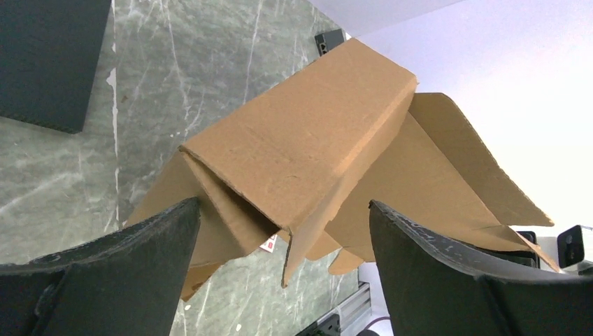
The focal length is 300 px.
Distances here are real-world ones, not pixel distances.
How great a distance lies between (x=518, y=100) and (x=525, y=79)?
0.045 metres

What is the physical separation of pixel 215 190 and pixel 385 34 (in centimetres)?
82.5

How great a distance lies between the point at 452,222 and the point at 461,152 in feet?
0.297

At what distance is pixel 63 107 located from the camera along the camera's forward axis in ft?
0.914

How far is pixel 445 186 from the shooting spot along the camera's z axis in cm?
28.6

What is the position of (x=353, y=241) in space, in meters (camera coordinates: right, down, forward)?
(0.084, 0.103, 0.437)

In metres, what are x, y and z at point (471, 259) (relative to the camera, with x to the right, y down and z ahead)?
(0.045, 0.023, 0.077)

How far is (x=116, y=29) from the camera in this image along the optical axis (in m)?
0.343

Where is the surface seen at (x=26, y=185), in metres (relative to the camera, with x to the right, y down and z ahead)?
(-0.246, 0.014, 0.273)

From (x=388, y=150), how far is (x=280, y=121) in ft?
0.506

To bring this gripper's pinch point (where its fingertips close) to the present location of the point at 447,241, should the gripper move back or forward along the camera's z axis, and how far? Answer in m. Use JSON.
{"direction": "back", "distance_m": 0.057}

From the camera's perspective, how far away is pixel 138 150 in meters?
0.357

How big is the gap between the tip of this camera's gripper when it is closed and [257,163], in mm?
26

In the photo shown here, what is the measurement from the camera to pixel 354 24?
80.3 centimetres

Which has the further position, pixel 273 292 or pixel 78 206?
pixel 273 292

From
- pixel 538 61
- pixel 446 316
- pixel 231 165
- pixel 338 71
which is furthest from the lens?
pixel 538 61

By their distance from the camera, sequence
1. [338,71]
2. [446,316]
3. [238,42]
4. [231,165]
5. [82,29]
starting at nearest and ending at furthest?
[446,316] → [231,165] → [338,71] → [82,29] → [238,42]

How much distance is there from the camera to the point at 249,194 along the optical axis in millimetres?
146

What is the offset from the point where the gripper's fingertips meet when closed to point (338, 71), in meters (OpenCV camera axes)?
(0.038, -0.090, 0.073)

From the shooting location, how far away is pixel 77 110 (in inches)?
11.33

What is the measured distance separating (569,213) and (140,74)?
31.36 inches

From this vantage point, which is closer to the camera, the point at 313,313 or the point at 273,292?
the point at 273,292

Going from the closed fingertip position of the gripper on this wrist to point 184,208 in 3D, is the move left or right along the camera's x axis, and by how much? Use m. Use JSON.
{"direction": "left", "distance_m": 0.041}

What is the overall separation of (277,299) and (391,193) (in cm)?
32.7

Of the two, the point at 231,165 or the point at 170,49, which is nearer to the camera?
the point at 231,165

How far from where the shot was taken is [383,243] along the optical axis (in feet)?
0.399

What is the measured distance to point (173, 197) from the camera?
17.0 centimetres
